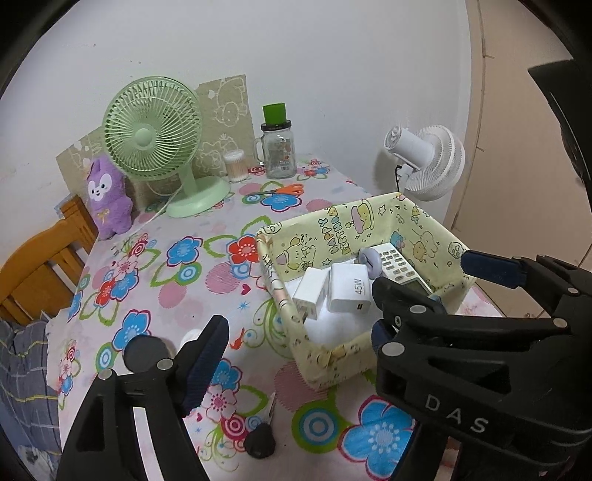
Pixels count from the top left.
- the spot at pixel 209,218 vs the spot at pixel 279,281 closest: The spot at pixel 279,281.
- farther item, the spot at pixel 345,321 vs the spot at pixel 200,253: The spot at pixel 200,253.
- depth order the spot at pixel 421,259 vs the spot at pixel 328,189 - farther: The spot at pixel 328,189.
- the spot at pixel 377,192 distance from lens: 88.0cm.
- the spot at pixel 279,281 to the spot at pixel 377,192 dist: 83.1cm.
